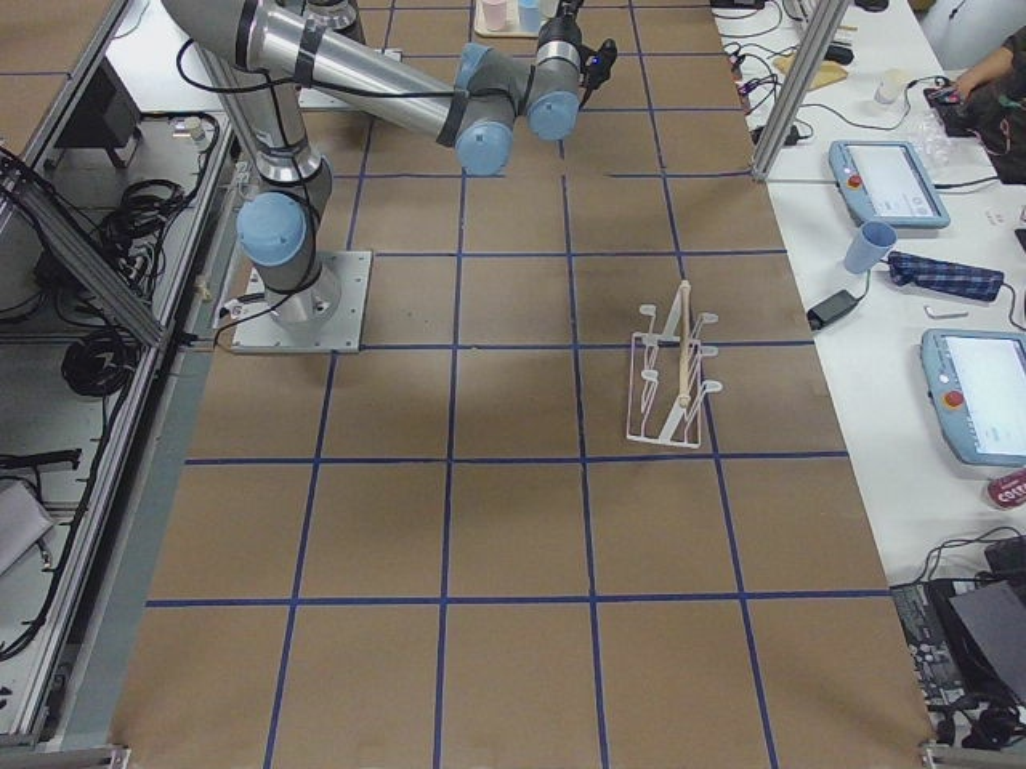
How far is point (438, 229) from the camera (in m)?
1.341
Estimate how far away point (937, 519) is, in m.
1.079
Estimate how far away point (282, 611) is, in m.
0.938
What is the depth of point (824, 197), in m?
1.483
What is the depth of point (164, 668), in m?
0.897
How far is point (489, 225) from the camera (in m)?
1.341
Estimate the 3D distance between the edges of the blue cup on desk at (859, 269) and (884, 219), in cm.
12.5
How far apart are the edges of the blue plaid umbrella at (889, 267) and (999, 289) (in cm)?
23.3
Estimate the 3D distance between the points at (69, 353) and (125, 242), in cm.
45.5
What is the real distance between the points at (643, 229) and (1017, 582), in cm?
90.6
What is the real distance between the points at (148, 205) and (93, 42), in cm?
68.9
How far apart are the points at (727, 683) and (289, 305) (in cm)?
99.5
